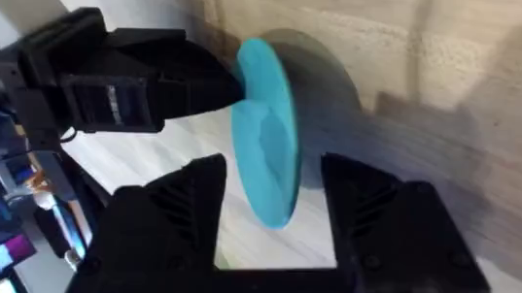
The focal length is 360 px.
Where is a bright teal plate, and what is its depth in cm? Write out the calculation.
Location: (264, 135)
Edge pixels: (255, 39), (274, 227)
Size in the image = √((274 - 255)² + (227 - 39)²) = 189 px
Real size ≈ 10.9 cm
Depth = focal length · real size / size in the image = 360 · 10.9 / 189 = 20.8 cm
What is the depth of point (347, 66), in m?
0.19
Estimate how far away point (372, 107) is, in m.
0.19
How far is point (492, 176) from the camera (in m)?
0.16
